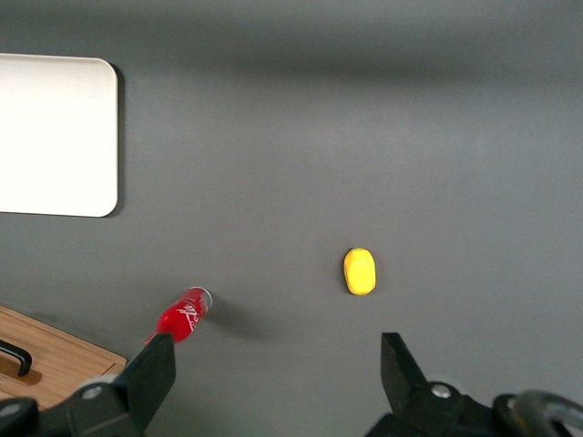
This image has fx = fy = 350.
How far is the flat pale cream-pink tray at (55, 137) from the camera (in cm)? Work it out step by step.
Physical size ≈ 26.9 cm
Edges: (59, 56), (59, 215)
Size in pixels = 215 - 56 = 159 px
Distance from the camera = focal length × physical size / size in pixels = 350 × 26.9 / 159 = 59.2 cm
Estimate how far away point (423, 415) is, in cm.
8.5
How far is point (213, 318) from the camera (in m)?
0.631
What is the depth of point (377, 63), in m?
0.580
